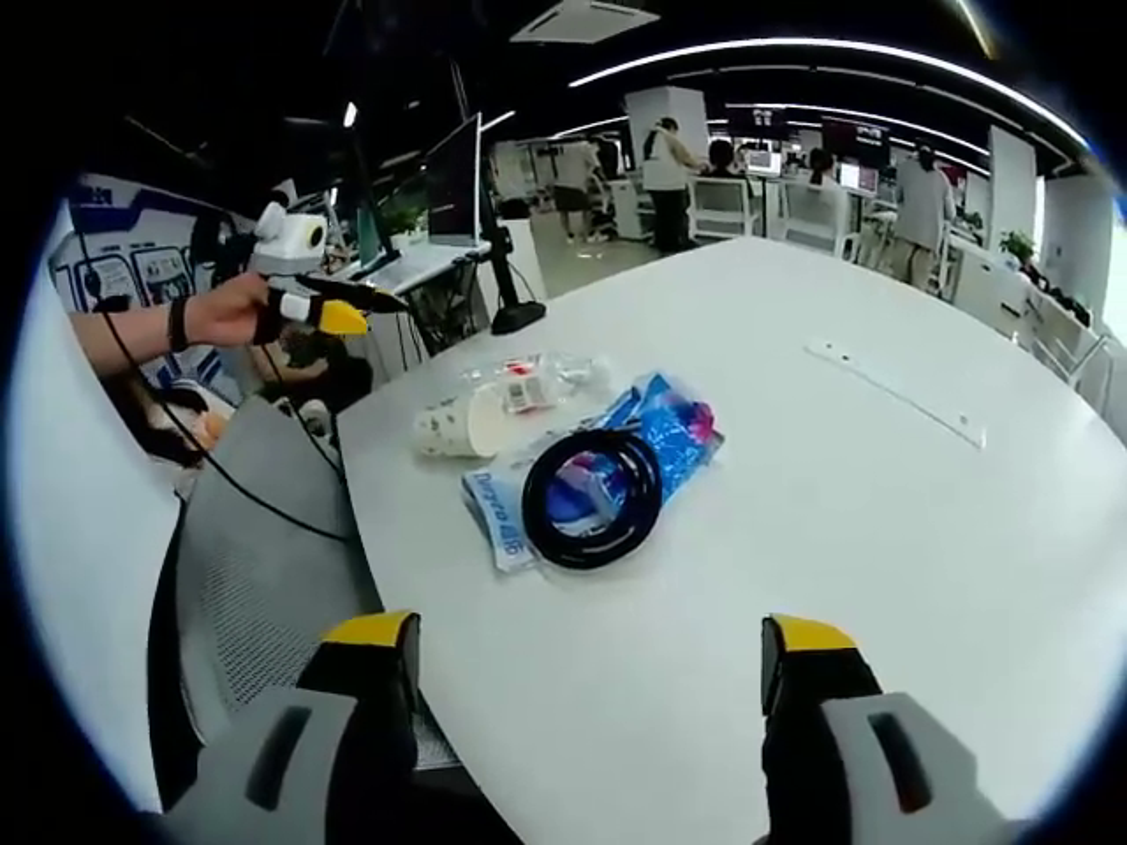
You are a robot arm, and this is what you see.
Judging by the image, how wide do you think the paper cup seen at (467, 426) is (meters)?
0.057m.
